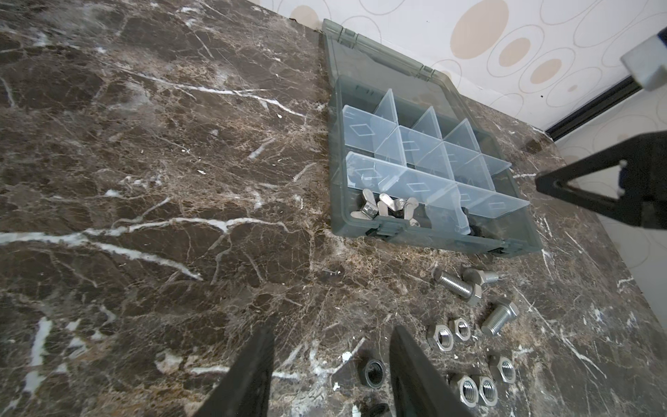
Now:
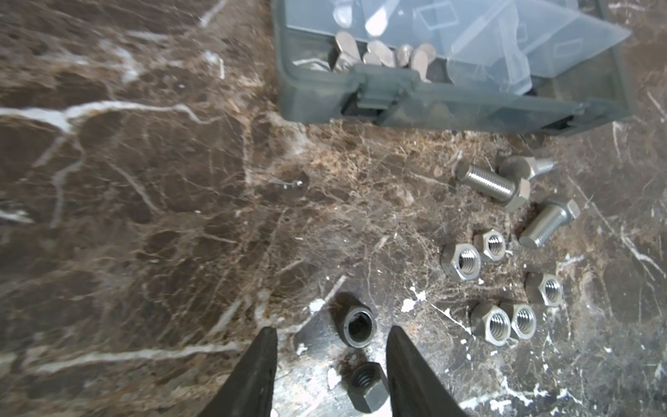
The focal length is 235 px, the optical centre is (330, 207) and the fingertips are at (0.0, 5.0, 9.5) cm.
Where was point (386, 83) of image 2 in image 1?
[392, 225]
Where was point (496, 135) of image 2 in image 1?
[460, 253]
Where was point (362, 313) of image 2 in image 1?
[376, 364]
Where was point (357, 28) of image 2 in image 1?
[374, 188]
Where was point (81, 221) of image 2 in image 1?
[225, 282]
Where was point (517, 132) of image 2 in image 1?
[473, 252]
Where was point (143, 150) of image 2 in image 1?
[259, 245]
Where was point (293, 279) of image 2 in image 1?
[332, 335]
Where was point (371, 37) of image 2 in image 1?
[381, 191]
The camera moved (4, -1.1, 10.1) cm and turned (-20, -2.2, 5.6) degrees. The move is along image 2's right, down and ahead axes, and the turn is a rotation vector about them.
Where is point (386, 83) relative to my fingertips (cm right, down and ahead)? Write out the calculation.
Same point in image 1: (392, 225)
Lens distortion: small, but non-square pixels can throw off triangulation
Depth ≈ 12.0 cm
Right of the camera ≈ 2.9 cm
Down from the camera ≈ -5.9 cm
From the fingertips = (right, down, depth) - fingertips = (2.9, -5.9, 12.0) - (0.0, 5.0, 9.5) = (2.9, -10.9, 2.5) cm
Between the fingers? no
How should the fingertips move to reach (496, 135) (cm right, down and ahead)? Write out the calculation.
Same point in image 1: (460, 253)
Lens distortion: small
With the camera's turn undone = (460, 253) rotated by (20, 2.2, -5.6) degrees = (472, 157)
Disparity in x = 472 - 496 = -24 px
Pixels from centre = 472 - 330 = 142 px
Depth = (focal length × move right - pixels from centre × move ahead) / disparity = (235 × 4 - 142 × 10.1) / (-24) = (940 - 1434.2) / (-24) = -494.2 / (-24) = 20.6 cm
Right of the camera ≈ 14.6 cm
Down from the camera ≈ -6.0 cm
From the fingertips = (right, down, depth) - fingertips = (14.6, -6.0, 20.6) - (0.0, 5.0, 9.5) = (14.6, -11.0, 11.1) cm
Between the fingers? no
